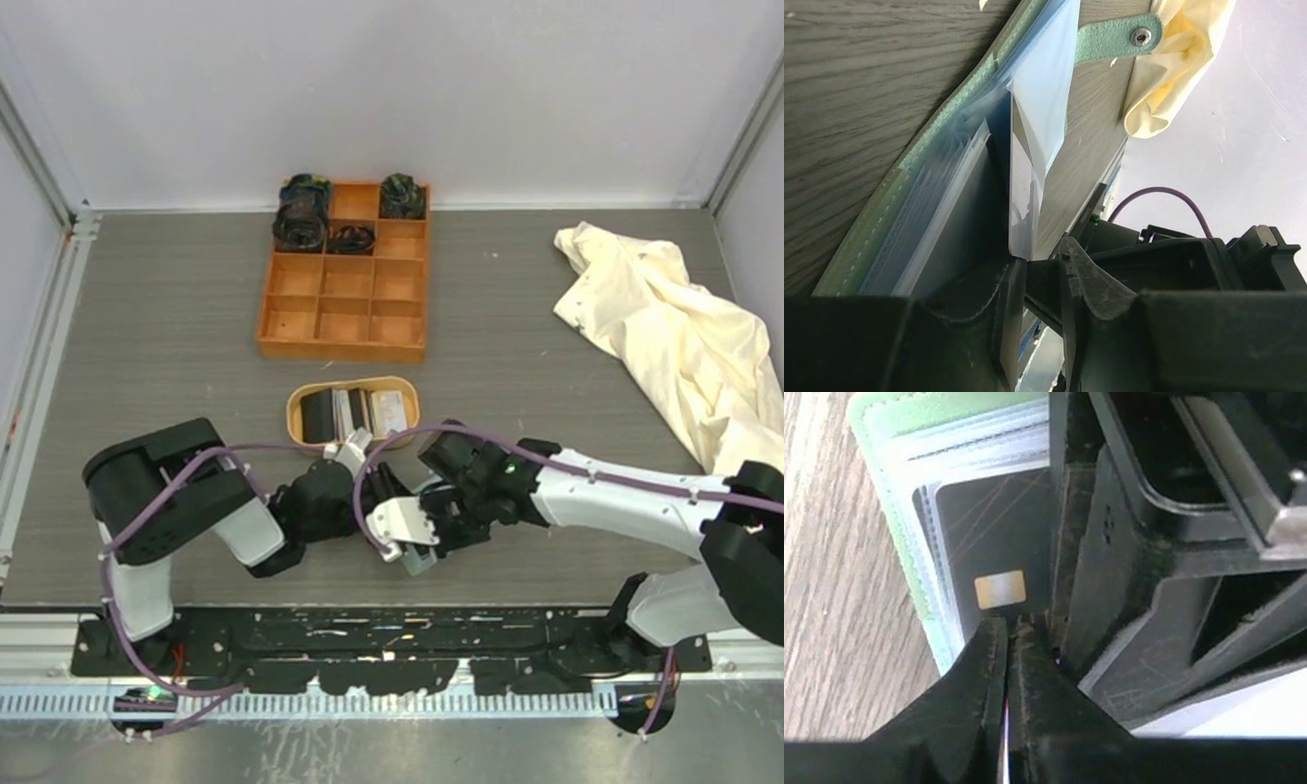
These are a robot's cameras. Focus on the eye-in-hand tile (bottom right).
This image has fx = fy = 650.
Q: Which has more distance from the camera: the surface at (1064,599) or the surface at (1116,418)? Answer in a sentence.
A: The surface at (1064,599) is the farther one.
Q: How far are the surface at (794,699) and the card holder at pixel (907,436) from each other? In meters, please. Roughly is fine. Tell me briefly.
A: Somewhere around 0.08m.
Q: Estimate the distance between the camera and the dark card at pixel (983,526). In meters, please. Roughly is fine. Tell me briefly.
A: 0.14m from the camera.
Q: What's the z-distance of the card holder at pixel (907,436) from the camera? In meters, please. Roughly is fine. Tell me briefly.
A: Maybe 0.14m.
Q: which of the surface at (1140,670) and the surface at (794,699) does the camera see from farther away
Tell me briefly.
A: The surface at (794,699), I'd say.
Q: Is the gap between the camera and the surface at (823,402) smaller than 0.06m?
A: No
Q: Compute the norm of the vector from the surface at (1116,418) to the dark card at pixel (983,526). In meters, please. Roughly is fine. Tell me briefly.
A: Roughly 0.06m.
